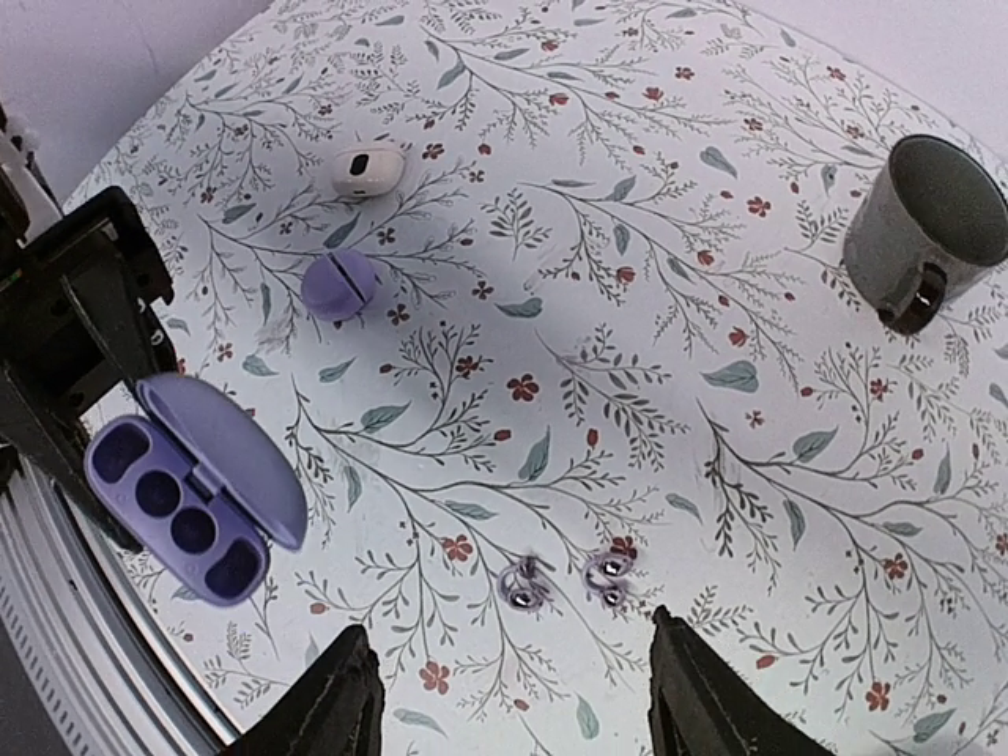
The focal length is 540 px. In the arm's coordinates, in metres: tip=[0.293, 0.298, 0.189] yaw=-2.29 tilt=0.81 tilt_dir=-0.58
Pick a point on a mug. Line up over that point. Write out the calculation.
Mug: at (953, 235)
Spot straight below the gripper: (564, 596)
Offset right in the image ≈ 0.265 m
Offset up in the image ≈ 0.180 m
Image right, in the arm's axes = (cos(yaw), sin(yaw)) = (cos(-2.29), sin(-2.29)) = (-0.659, -0.752)
Image up, in the arm's axes = (-sin(yaw), cos(yaw)) = (0.752, -0.659)
Move = offset right × image right + offset up × image up = 0.265 × (-0.659, -0.752) + 0.180 × (0.752, -0.659) = (-0.039, -0.318) m
Target = tip + move = (0.293, 0.298) + (-0.039, -0.318) = (0.254, -0.020) m
Length of the move = √((-0.039)² + (-0.318)²) = 0.320 m
Lined up before moving (within 0.02 m)? 0.320 ≥ 0.02, so no
